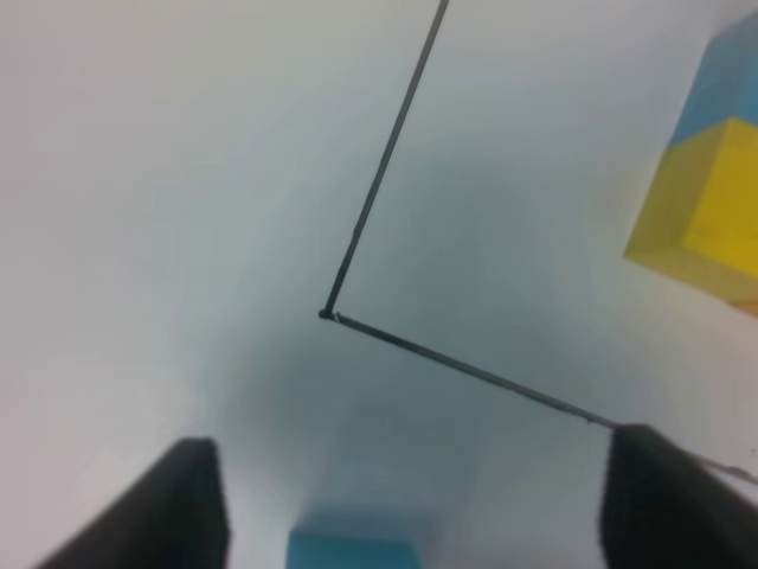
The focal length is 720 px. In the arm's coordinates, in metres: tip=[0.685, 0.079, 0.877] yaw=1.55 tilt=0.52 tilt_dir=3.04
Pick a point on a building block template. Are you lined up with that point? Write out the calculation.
Building block template: at (706, 203)
Where the gripper would land: (360, 420)
Gap right in the image ≈ 0.093 m
Gap up in the image ≈ 0.063 m
Image right, in the arm's axes = (cos(yaw), sin(yaw)) = (cos(1.55), sin(1.55)) = (0.021, 1.000)
Image up, in the arm's axes = (-sin(yaw), cos(yaw)) = (-1.000, 0.021)
Move = gap right × image right + gap up × image up = 0.093 × (0.021, 1.000) + 0.063 × (-1.000, 0.021) = (-0.061, 0.094) m
New position = tip + move = (0.685, 0.079) + (-0.061, 0.094) = (0.624, 0.173) m
Length of the move = √((-0.061)² + 0.094²) = 0.112 m
Lined up (within 0.02 m)? 0.112 ≥ 0.02, so no
